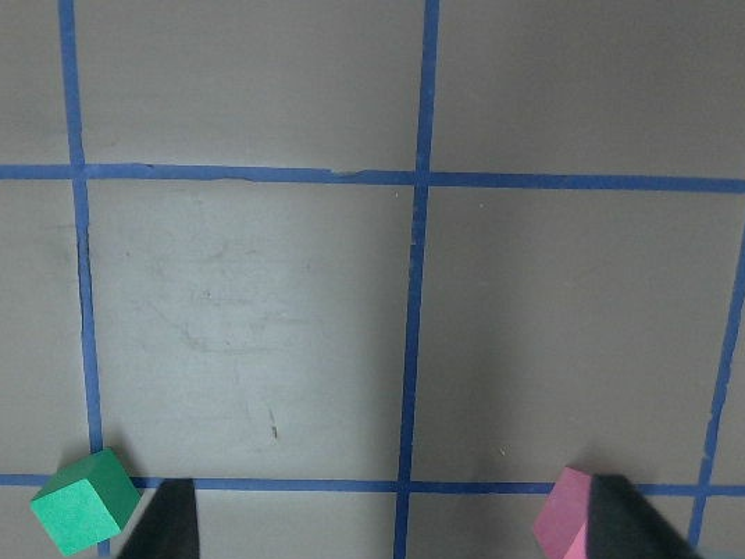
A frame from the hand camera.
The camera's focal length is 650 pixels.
gripper-frame in-plane end effector move to the green cube at (85, 506) ... 20.1 cm left, 14.5 cm down.
the pink cube at (560, 524) separation from fingertips ... 38.0 cm.
jaw tips to the green cube at (85, 506) forward along the tool axis ... 27.1 cm.
